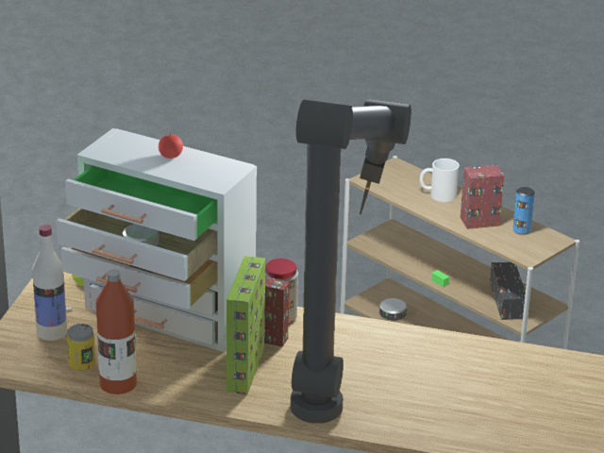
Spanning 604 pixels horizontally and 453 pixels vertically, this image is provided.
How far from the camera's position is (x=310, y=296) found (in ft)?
12.544

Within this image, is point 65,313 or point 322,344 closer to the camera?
point 322,344

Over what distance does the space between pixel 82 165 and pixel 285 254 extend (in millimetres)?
2101

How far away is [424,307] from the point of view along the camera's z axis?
5.466 meters

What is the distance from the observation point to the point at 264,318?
420.8 cm

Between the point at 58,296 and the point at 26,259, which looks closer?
the point at 58,296

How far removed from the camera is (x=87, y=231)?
13.269 feet

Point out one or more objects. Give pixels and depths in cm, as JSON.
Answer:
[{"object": "box", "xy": [245, 325], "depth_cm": 395.9}]

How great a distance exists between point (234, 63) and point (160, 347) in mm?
3497

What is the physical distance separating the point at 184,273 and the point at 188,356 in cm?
31.0

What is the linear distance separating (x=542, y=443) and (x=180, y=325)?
93.2cm

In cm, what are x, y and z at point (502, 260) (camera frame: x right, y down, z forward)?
(72.1, 12.4, 617.1)

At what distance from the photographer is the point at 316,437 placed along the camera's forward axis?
12.929 feet

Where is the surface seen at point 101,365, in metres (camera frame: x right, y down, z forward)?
(-0.470, 0.326, 4.027)

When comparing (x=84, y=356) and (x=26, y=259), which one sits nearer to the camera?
(x=84, y=356)

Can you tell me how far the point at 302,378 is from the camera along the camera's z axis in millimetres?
3928

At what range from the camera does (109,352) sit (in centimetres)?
399.0

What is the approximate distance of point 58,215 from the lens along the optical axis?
6.384 metres
